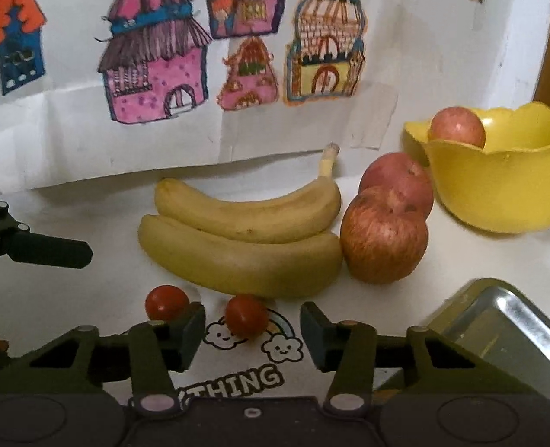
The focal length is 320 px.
The metal tray at (508,323) sits 20.5 centimeters from the camera.
The distance from the camera to the yellow bowl at (508,189) is 21.9 centimeters.
Checking the spot at pixel (433,88) against the table at (32,301), the farther from the camera turns out to be the spot at pixel (433,88).
Between the table at (32,301) and the metal tray at (508,323), the distance is 35.9 centimeters.
Of the spot at pixel (465,200) and the spot at pixel (242,218), the one nearer the lens is the spot at pixel (242,218).
The distance from the camera to the spot at pixel (261,290) is 19.5 centimeters.
